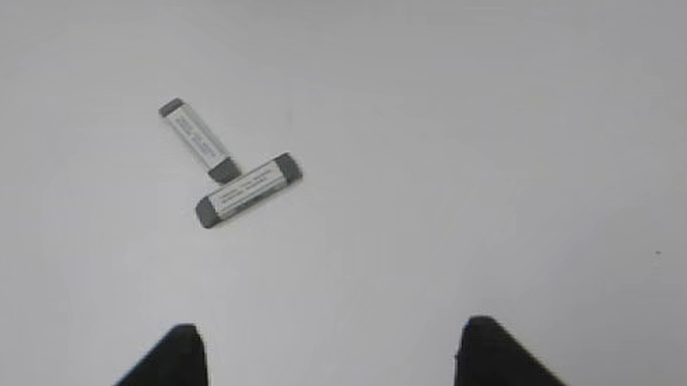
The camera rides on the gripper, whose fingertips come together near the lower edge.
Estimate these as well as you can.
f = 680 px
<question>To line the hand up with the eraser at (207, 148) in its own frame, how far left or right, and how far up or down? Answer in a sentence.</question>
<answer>Aligning the claw with the eraser at (207, 148) in the end effector's frame takes 2.7 inches to the left and 2.0 inches down.</answer>
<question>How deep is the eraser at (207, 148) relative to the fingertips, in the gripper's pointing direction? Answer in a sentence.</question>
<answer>Along the gripper's pointing direction, the eraser at (207, 148) lies ahead of the fingertips by 11.4 inches.</answer>
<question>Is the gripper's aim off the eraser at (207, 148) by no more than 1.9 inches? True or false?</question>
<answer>false</answer>
